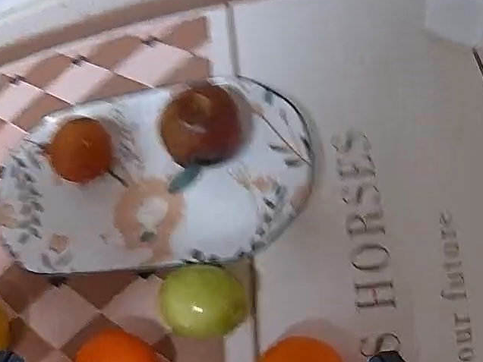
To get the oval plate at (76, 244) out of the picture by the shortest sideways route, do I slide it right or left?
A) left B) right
A
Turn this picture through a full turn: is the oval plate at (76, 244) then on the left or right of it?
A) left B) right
A
